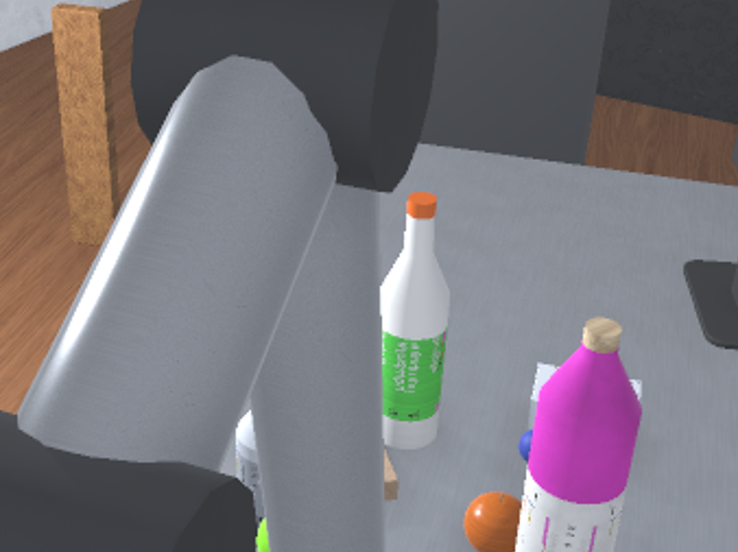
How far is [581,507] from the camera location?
1.020 metres

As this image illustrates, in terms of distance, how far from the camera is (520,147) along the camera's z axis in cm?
265.1

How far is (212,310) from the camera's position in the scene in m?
0.437

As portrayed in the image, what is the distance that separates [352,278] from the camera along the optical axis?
59.3cm

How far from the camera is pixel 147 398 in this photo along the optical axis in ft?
1.359

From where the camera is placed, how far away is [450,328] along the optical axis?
1.532 metres

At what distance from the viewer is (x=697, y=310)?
1587 mm

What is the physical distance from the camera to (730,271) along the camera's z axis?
167.8 cm
